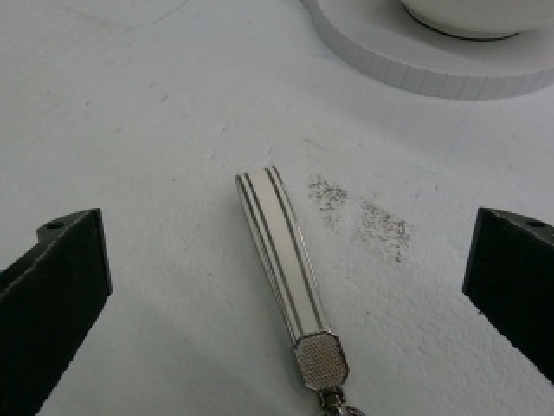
In this picture, how far from the camera is the white striped strap near (277, 241)? Give it in cm. No need to be exact. Write numbers in words.

fourteen centimetres

What's the depth to the surface at (224, 59)? Give it in cm. No need to be exact. Write numbers in words.

twenty-three centimetres

Is it the surface at (160, 174) or the surface at (18, 338) that's farther from the camera?

the surface at (160, 174)

Can you tell how far the surface at (461, 330) is from the camera? Give it in cm. No need to be exact. Write numbers in words.

fourteen centimetres

Give me the range from the camera to the surface at (23, 84). Give it in cm. No need to be exact. Write numbers in words.

twenty-one centimetres

Hey, which is nearer the camera, the surface at (61, 278) or the surface at (120, 26)?

the surface at (61, 278)

